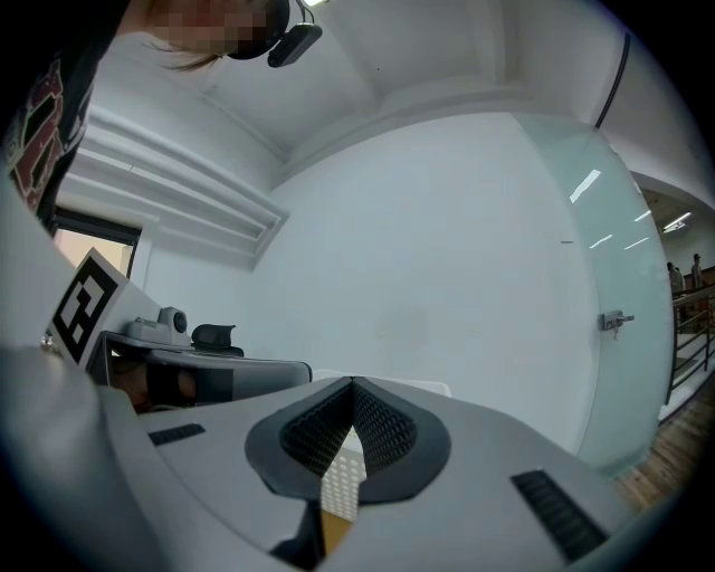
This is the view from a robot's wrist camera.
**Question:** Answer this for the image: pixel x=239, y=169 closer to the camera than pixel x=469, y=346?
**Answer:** nope

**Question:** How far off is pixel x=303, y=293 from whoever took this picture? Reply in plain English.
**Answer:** I'd say 1.141 m.

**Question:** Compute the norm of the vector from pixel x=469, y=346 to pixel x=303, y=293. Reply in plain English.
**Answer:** I get 1.033 m.

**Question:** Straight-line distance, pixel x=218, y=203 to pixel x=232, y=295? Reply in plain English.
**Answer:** Best guess: 0.801 m.

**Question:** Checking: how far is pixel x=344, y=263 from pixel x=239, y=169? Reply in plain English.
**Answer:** Looks like 1.507 m.

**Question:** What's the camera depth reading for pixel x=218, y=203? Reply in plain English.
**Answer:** Looks like 1.082 m.

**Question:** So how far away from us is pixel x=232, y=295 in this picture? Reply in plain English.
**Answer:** 1.317 m or so.

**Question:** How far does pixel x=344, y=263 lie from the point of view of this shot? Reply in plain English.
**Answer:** Its depth is about 1.023 m.

